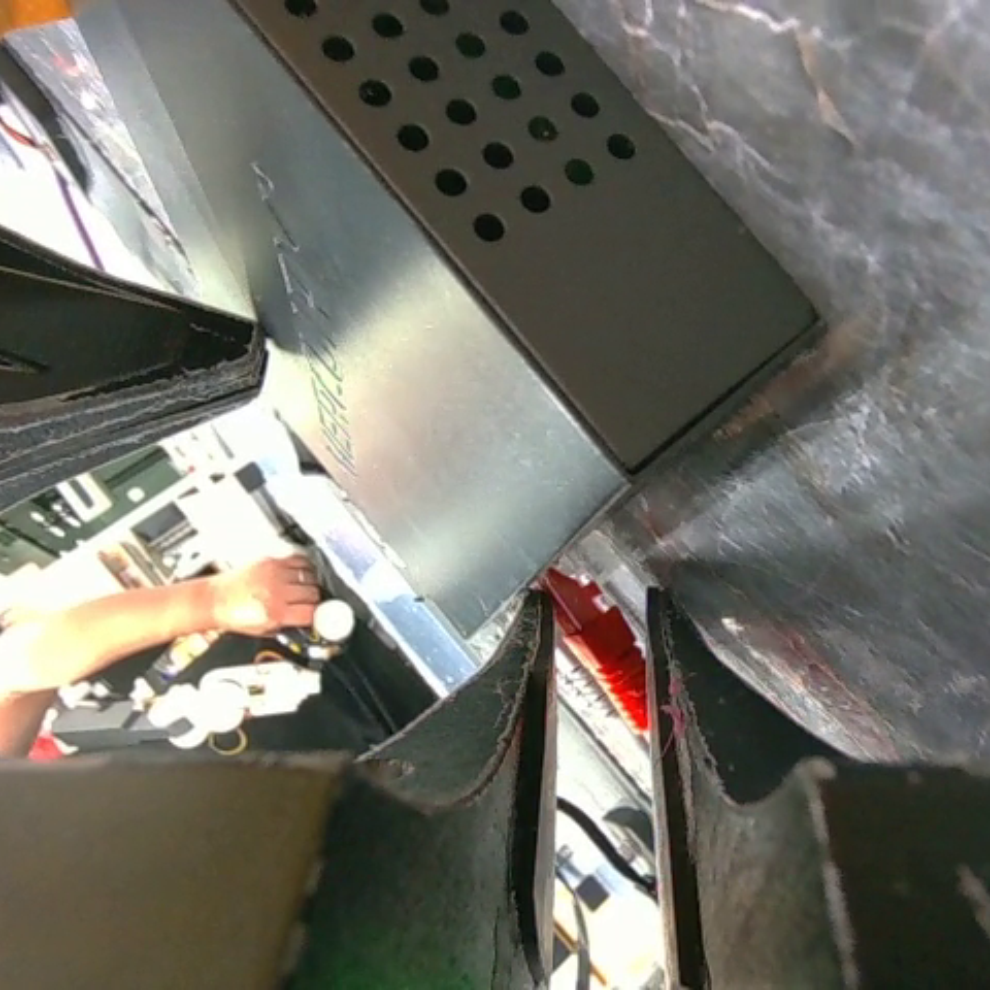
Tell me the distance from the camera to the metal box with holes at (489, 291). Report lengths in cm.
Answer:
6.4
